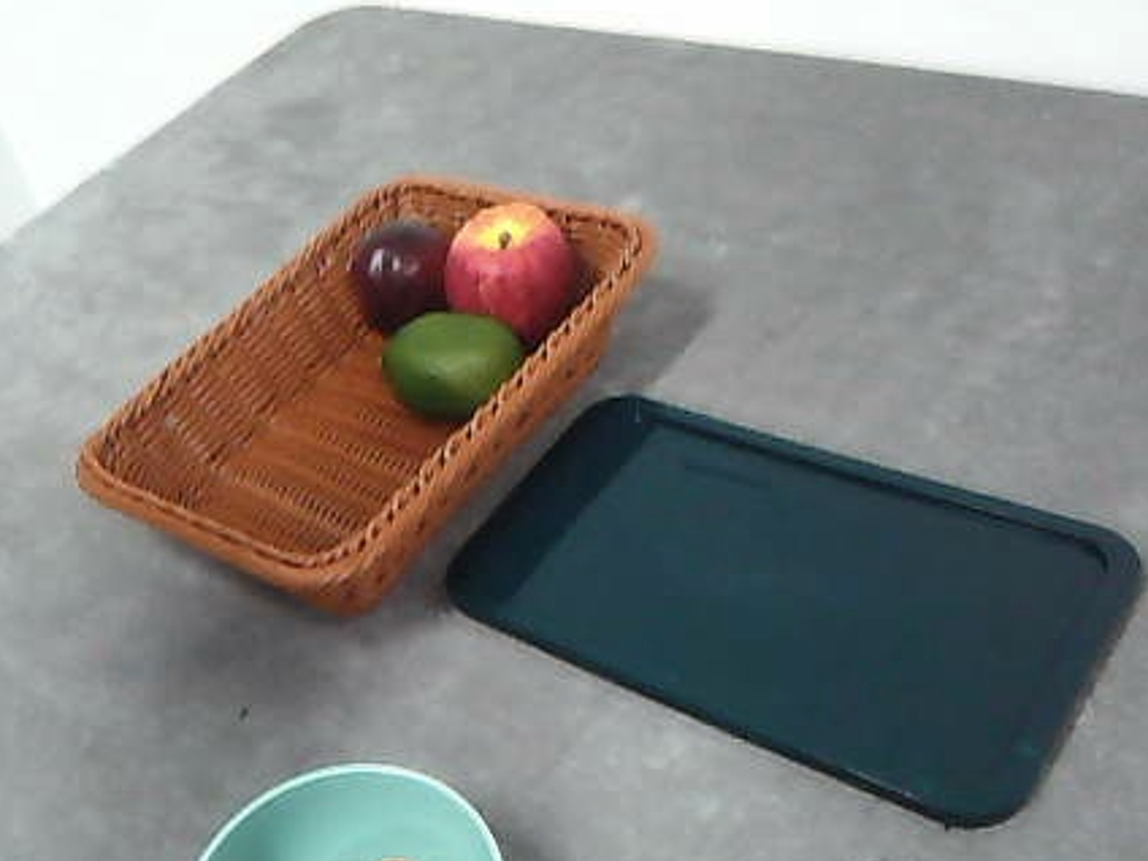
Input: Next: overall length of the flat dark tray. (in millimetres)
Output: 268 mm.
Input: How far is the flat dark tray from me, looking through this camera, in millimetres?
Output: 537 mm.
